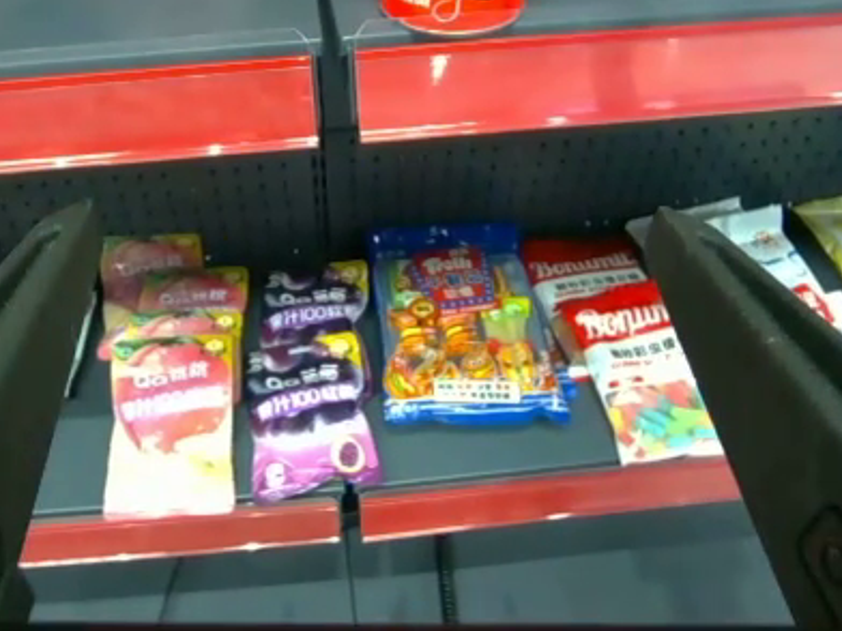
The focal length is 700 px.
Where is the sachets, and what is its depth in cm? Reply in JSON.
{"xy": [467, 327], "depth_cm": 66.5}
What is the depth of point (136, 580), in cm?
93.0
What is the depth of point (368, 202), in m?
0.75
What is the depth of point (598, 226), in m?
0.80
